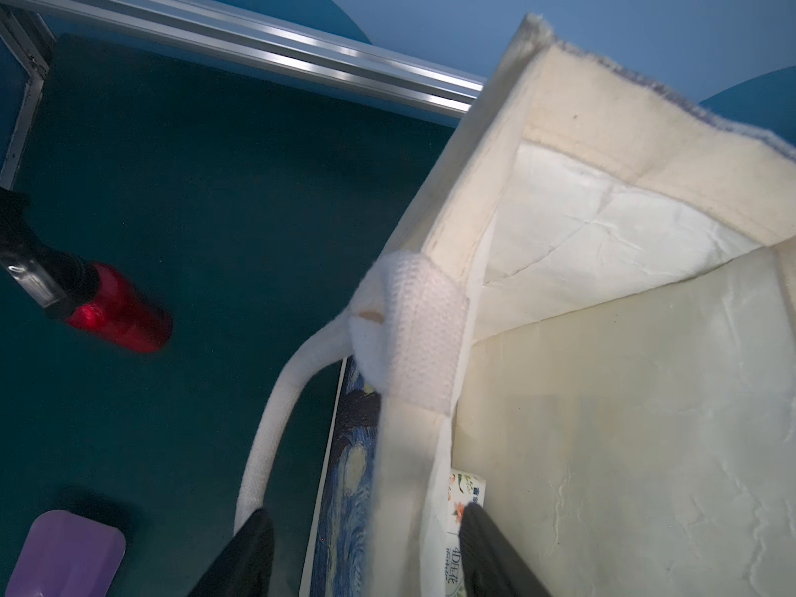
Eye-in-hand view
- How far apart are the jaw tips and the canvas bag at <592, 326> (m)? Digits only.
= 0.207
